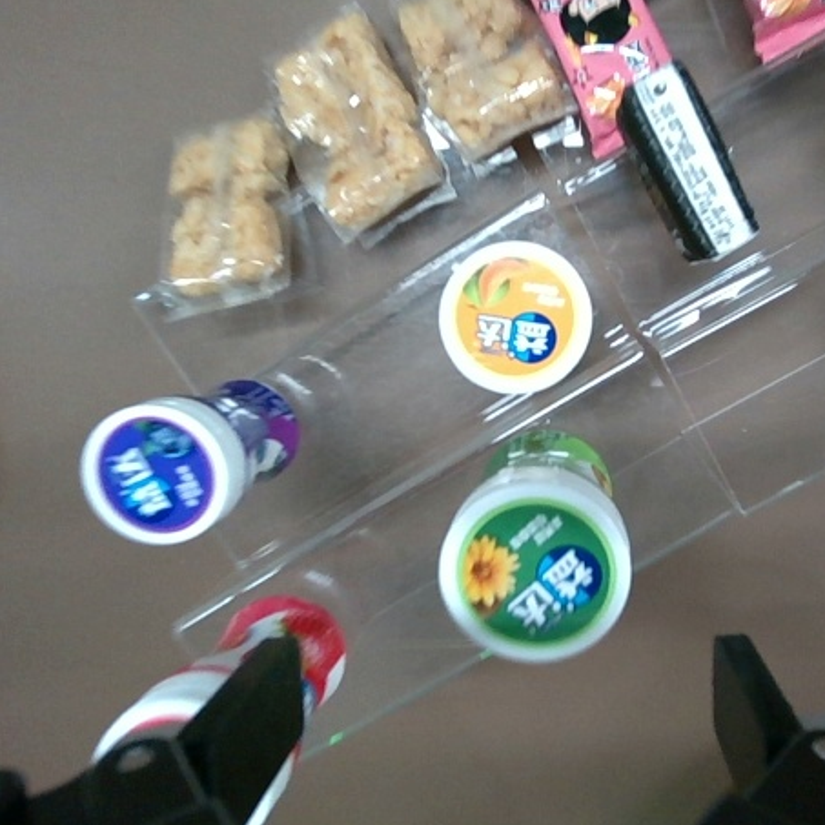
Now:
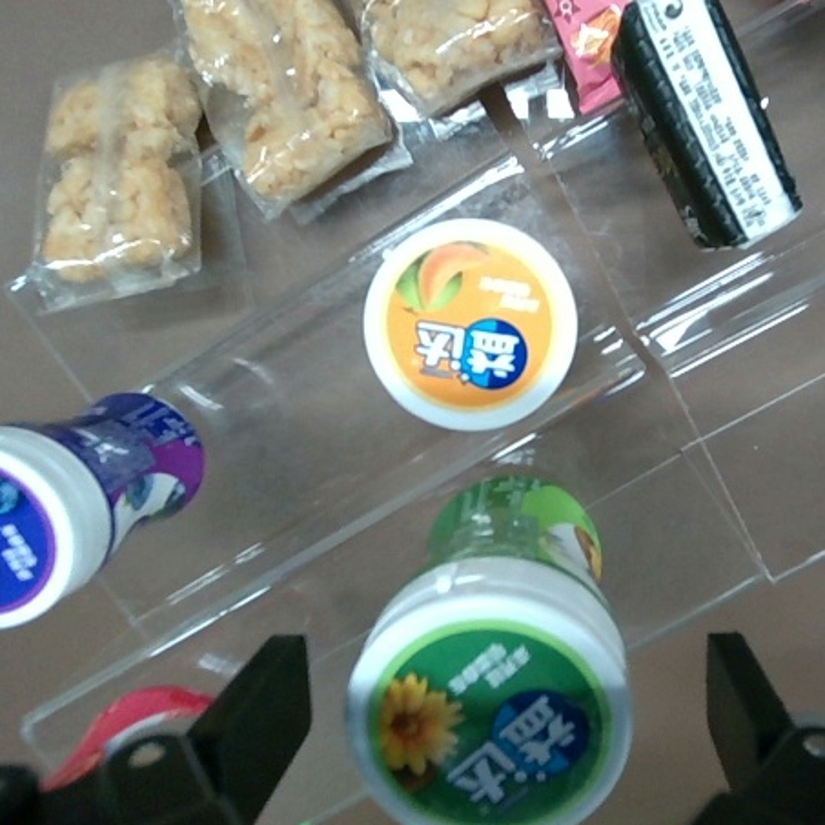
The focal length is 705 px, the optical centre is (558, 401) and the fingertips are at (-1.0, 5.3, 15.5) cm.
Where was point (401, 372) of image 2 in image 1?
[466, 351]
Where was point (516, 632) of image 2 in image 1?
[554, 506]
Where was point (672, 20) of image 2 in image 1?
[659, 96]
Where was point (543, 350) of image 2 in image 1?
[568, 334]
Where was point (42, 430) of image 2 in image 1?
[198, 400]
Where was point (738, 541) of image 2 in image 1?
[715, 482]
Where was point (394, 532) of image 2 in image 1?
[452, 480]
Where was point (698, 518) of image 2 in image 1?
[685, 464]
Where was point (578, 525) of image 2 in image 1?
[594, 464]
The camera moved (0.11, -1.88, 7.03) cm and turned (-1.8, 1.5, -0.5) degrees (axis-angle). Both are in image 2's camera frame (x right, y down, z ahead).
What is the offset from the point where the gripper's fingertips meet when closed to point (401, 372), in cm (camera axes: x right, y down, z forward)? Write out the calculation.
In image 1: (466, 351)
Lens distortion: small
Corrected for the turn = (466, 351) rotated by (1.8, -1.5, 0.5) degrees = (447, 328)
Disparity in x = 447 - 401 = 46 px
Pixels from centre = 447 - 558 = -111 px
Depth = (focal length * move right - pixels from centre * move ahead) / disparity = (705 * 0.11 - (-111) * 7.03) / 46 = (77.55 - (-780.33)) / 46 = 857.88 / 46 = 18.6 cm
Right of the camera = (x - centre x) * depth / focal length = (401 - 558) * 18.6 / 705 = -4.1 cm
Down from the camera = (y - centre y) * depth / focal length = (372 - 401) * 18.6 / 705 = -0.8 cm
Offset = (right, down, depth) - fingertips = (-4.1, -0.8, 18.6) - (-1.0, 5.3, 15.5) = (-3.1, -6.1, 3.1) cm
Between the fingers? no
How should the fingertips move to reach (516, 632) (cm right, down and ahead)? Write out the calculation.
In image 1: (554, 506)
Lens distortion: small
Corrected for the turn = (554, 506) rotated by (1.8, -1.5, 0.5) degrees = (535, 483)
Disparity in y = 483 - 632 = -149 px
Pixels from centre = 483 - 401 = 82 px
Depth = (focal length * move down - pixels from centre * move ahead) / disparity = (705 * (-1.88) - 82 * 7.03) / (-149) = (-1325.4 - 576.46) / (-149) = -1901.86 / (-149) = 12.8 cm
Right of the camera = (x - centre x) * depth / focal length = (516 - 558) * 12.8 / 705 = -0.8 cm
Down from the camera = (y - centre y) * depth / focal length = (632 - 401) * 12.8 / 705 = 4.2 cm
Offset = (right, down, depth) - fingertips = (-0.8, 4.2, 12.8) - (-1.0, 5.3, 15.5) = (0.2, -1.1, -2.7) cm
Between the fingers? maybe
